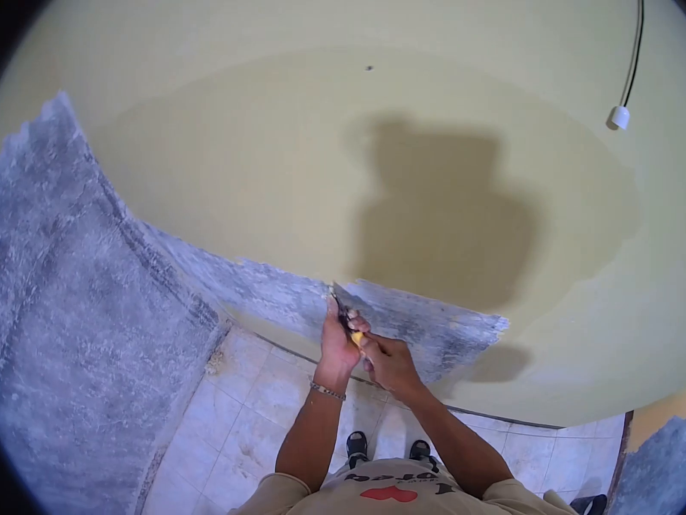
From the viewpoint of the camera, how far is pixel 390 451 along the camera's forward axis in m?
1.183

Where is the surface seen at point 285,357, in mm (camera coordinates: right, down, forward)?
(-381, 644, 1593)

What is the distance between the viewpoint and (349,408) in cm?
135.8

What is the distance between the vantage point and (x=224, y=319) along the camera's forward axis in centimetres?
166.9

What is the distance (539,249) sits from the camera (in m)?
0.238

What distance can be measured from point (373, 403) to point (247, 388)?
84.4 centimetres

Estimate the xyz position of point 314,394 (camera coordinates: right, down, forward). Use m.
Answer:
(-0.051, 0.228, 0.397)

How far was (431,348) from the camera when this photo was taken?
0.589 meters

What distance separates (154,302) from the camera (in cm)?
111.4

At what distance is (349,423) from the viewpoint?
4.346ft

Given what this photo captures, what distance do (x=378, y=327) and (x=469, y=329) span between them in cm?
22.9

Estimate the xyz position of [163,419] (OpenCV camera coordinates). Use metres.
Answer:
(-1.246, 1.084, 1.224)

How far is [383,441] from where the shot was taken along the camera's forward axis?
4.083 ft

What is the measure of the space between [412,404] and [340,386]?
12.3cm

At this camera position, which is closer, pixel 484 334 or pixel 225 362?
pixel 484 334

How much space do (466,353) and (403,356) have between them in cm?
25.7

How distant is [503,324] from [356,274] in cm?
27.8

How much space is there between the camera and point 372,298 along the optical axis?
19.76 inches

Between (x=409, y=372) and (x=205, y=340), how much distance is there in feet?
5.404
